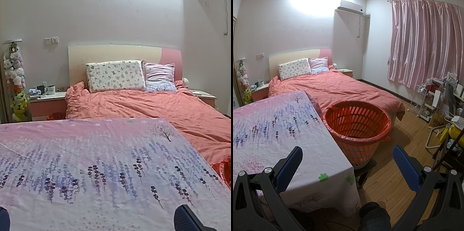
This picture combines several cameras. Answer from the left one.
1. Estimate the true distance between the table located at (61,170) and the point at (51,13). Use m. Just the number.
2.37
2. Estimate the true distance between the point at (211,152) and the point at (116,76). Use m. Just the number.
1.53
3. Estimate the true distance between the point at (37,87) and the point at (161,187). Use m. Just the number.
2.28
4. Estimate the true distance between the point at (89,73) and the point at (118,73). Use m. Just the number.
0.34
5. Can you tell me which is farther away, the point at (118,73) or the table located at (61,170)?
point at (118,73)
6. i need the depth for the point at (37,87)
Use m. Just the number.
2.32
